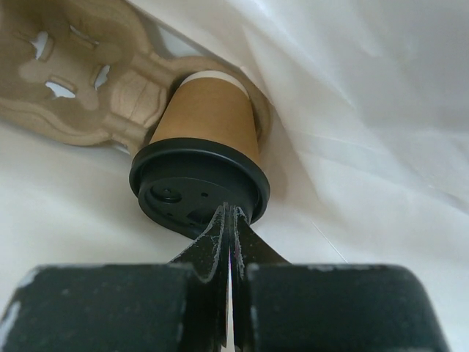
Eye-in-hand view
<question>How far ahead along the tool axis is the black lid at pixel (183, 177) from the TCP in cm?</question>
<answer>2.1 cm</answer>
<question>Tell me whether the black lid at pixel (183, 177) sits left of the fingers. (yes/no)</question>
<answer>yes</answer>
